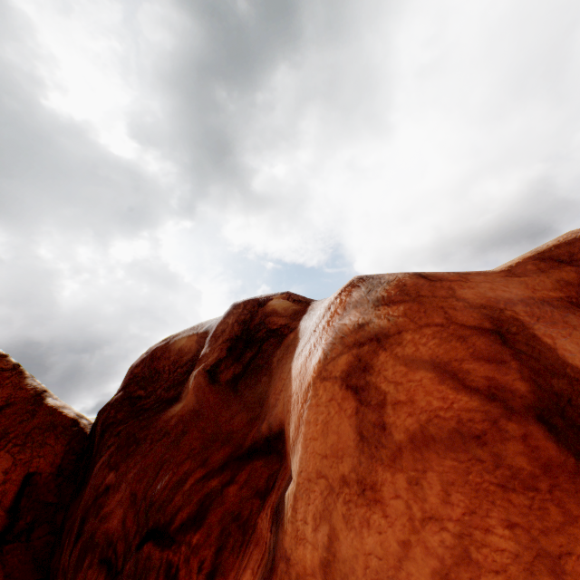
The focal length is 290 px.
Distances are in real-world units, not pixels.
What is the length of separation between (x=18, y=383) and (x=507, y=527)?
1423 cm

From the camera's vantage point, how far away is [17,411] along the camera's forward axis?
9852 millimetres

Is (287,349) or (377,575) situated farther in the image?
(287,349)

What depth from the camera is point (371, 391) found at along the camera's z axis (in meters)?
3.32

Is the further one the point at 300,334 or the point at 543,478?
the point at 300,334

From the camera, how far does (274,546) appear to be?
3.36 meters

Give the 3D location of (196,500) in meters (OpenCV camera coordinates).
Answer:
(-1.56, 3.50, 4.82)

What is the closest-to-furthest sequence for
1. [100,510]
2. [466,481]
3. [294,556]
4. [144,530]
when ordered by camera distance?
[466,481] → [294,556] → [144,530] → [100,510]

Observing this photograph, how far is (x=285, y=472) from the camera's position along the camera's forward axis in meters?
4.20

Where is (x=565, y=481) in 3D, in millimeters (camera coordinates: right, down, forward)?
(1917, 1336, 2021)

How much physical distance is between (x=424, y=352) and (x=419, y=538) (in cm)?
168

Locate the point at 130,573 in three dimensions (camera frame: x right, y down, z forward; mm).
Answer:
(-2622, 4642, 4754)

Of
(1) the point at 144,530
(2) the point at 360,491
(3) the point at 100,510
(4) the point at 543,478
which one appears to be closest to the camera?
(4) the point at 543,478

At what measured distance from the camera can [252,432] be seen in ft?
18.2

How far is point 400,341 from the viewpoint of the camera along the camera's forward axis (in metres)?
3.52

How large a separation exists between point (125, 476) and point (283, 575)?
18.6ft

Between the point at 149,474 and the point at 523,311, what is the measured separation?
747 cm

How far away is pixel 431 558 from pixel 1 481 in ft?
39.8

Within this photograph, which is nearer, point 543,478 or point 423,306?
point 543,478

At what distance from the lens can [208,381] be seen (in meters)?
7.08

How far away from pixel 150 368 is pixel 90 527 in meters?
5.62

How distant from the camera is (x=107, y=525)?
637cm

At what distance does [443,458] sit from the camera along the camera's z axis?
2.54m
